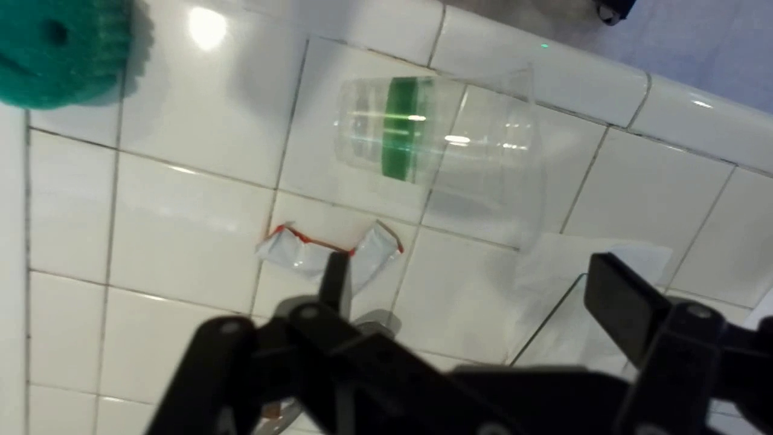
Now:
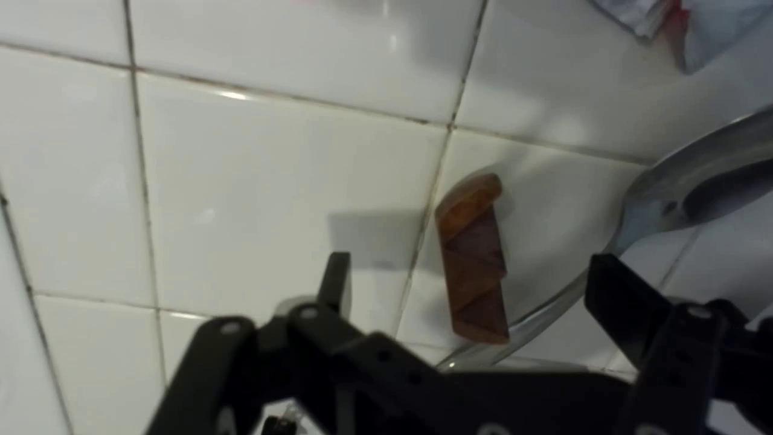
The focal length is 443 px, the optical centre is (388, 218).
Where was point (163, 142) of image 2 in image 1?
[114, 317]
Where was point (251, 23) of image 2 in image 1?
[161, 275]
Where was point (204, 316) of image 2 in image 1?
[121, 403]
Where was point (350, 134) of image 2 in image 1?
[203, 318]
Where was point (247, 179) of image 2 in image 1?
[153, 335]
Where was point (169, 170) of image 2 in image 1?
[115, 329]
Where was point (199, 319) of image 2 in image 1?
[118, 404]
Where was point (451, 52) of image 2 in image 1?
[247, 289]
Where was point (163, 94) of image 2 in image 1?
[118, 298]
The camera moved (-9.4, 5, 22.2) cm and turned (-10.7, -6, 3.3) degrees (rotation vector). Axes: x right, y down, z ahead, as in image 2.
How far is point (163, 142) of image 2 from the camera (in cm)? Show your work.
Same point in image 1: (114, 317)
Lens distortion: small
Corrected for the turn = (114, 317) rotated by (10.7, 6, -3.3) degrees = (184, 243)
Shift in y = 243 - 142 = 101 px
Pixels from centre = 243 - 218 = 25 px
Depth = (focal length × move down - pixels from centre × move ahead) / shift = (443 × 5 - 25 × 22.2) / 101 = (2215 - 555) / 101 = 1660 / 101 = 16.4 cm
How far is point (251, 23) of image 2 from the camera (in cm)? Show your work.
Same point in image 1: (161, 275)
Lens distortion: small
Corrected for the turn = (161, 275) rotated by (10.7, 6, -3.3) degrees = (220, 202)
Shift in y = 202 - 23 = 179 px
Pixels from centre = 202 - 218 = -16 px
Depth = (focal length × move down - pixels from centre × move ahead) / shift = (443 × 5 - (-16) × 22.2) / 179 = (2215 - (-355.2)) / 179 = 2570.2 / 179 = 14.4 cm
